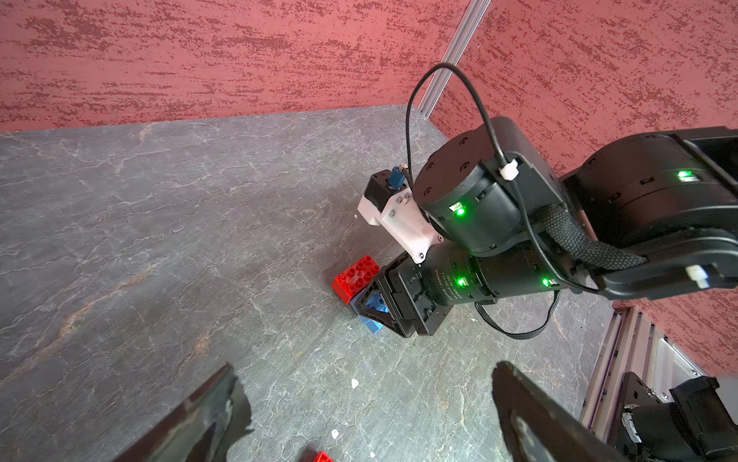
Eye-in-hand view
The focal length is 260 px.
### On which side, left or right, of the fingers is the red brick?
left

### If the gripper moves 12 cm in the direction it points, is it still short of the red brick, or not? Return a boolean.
true

